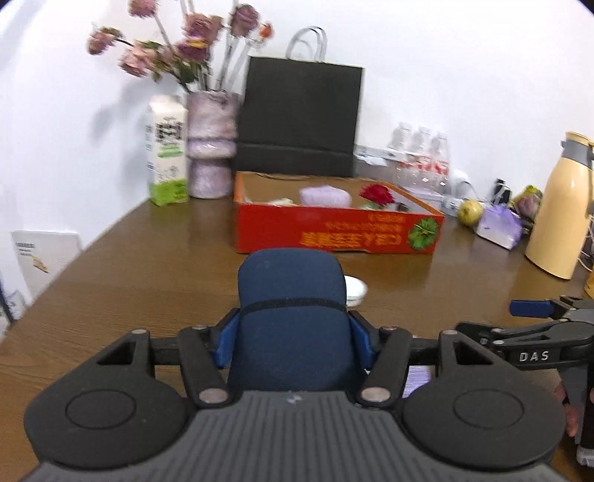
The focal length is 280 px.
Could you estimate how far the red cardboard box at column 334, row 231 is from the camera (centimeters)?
That's 37cm.
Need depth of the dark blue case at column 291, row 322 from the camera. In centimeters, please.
Roughly 12cm.
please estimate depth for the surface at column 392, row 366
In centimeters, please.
It's 7cm away.
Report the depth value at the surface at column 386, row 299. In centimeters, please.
30cm.
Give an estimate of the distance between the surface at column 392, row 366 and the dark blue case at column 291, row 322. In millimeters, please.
I'd say 58mm.
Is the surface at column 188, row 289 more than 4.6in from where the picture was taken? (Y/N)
Y
